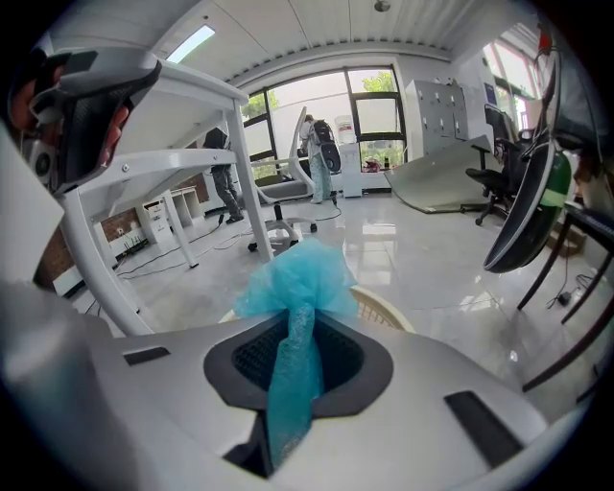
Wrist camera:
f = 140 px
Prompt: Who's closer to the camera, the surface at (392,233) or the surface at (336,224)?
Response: surface at (392,233)

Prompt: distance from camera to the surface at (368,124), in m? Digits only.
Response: 2.15

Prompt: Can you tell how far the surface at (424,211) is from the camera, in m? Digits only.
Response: 1.20

